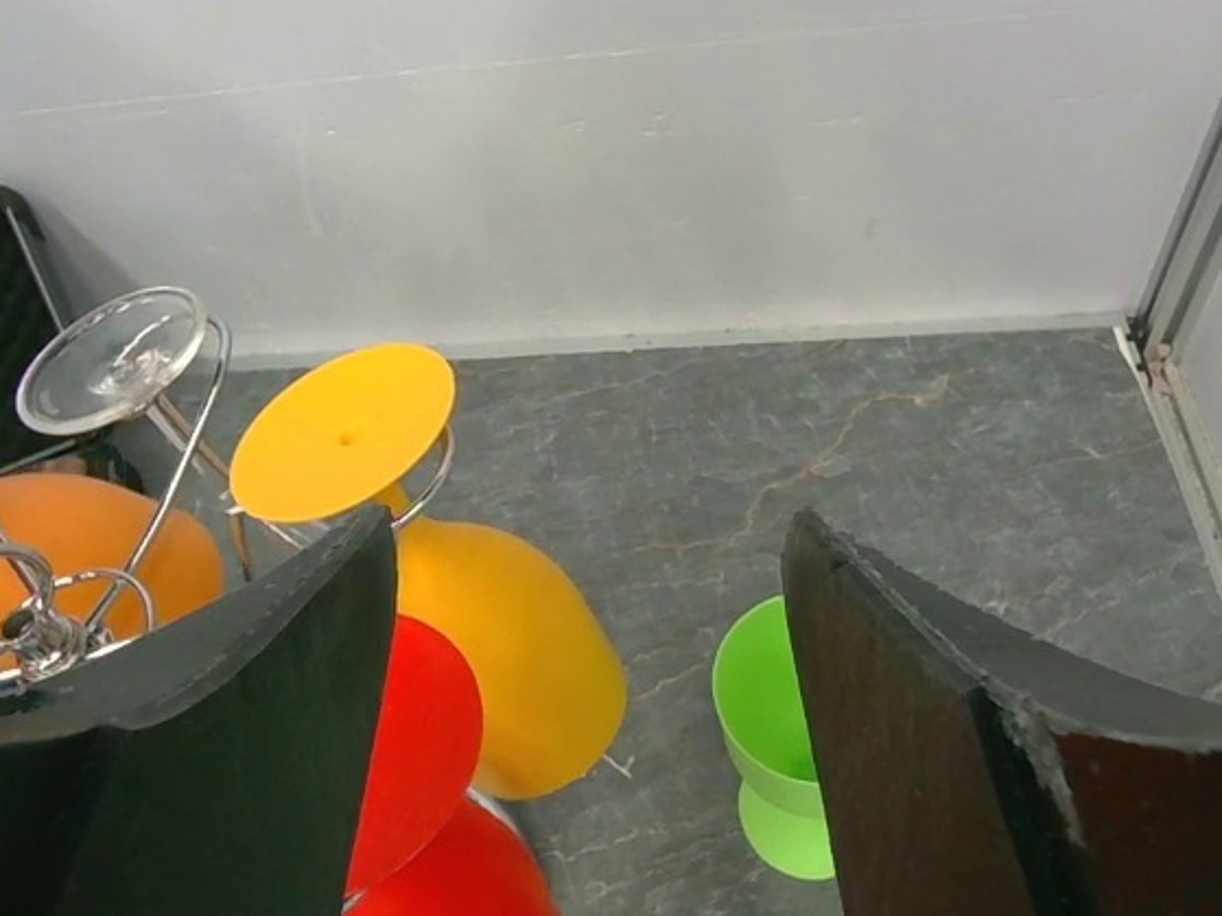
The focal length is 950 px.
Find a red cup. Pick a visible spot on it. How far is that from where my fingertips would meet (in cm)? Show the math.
Where the fingertips would meet: at (588, 522), depth ≈ 15.0 cm
Red cup: at (427, 746), depth ≈ 21.9 cm
Ahead = object depth - fingertip depth = 21.9 - 15.0 = 6.9 cm
Right of the fingertips ≈ -3.8 cm
Down from the fingertips ≈ 6.0 cm
Distance = √(ahead² + right² + down²) = √(6.9² + (-3.8)² + 6.0²) = 9.9 cm
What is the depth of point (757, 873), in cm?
49.7
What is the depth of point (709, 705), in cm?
55.8
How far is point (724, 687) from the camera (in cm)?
39.5
